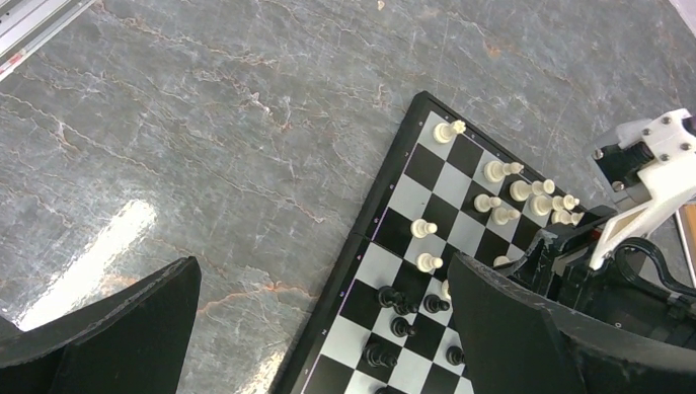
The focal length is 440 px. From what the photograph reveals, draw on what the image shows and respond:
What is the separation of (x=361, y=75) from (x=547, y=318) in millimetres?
322

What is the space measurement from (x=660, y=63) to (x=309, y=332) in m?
0.54

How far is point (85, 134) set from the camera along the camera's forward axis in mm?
294

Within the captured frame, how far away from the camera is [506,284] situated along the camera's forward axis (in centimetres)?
11.4

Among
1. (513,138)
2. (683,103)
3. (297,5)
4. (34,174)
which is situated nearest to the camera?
(34,174)

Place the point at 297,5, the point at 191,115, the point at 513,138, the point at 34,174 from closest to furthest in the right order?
1. the point at 34,174
2. the point at 191,115
3. the point at 297,5
4. the point at 513,138

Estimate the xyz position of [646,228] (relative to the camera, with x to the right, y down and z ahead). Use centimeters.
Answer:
(15.9, 1.7, 23.8)

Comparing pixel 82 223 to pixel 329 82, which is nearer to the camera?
pixel 82 223

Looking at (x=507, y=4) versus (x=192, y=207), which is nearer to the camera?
(x=192, y=207)

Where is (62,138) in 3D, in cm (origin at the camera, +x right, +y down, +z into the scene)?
(-19.4, -4.0, 28.7)

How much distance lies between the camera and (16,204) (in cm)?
27.3

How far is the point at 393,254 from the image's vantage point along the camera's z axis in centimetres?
35.9

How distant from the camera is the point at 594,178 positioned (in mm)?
485

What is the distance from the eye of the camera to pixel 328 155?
0.36 meters

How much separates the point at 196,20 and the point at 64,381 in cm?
31.8

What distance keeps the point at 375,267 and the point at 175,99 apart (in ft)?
0.66

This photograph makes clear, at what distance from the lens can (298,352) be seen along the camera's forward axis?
1.071 ft

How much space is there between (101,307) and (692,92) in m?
0.70

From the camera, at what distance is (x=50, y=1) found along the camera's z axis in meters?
0.30

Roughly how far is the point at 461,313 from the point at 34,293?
0.904 feet

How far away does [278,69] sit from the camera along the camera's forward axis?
1.162 feet

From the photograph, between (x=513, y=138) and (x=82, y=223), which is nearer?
(x=82, y=223)

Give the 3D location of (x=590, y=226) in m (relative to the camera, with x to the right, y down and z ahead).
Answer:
(0.140, 0.017, 0.259)
